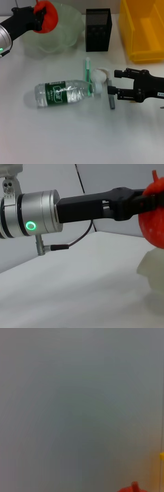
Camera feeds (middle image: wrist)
**Question:** camera to the spot at (124, 307) distance pls
**Answer:** 490 millimetres

**Question:** which is deeper the spot at (115, 274) or the spot at (140, 294)
**Answer:** The spot at (115, 274)

**Question:** Guess how far the spot at (116, 288) is from the lens.
**Answer:** 556 millimetres

**Question:** Would you say the spot at (76, 242) is behind the spot at (111, 312), depth-wise, from the camera's view?
**Answer:** Yes

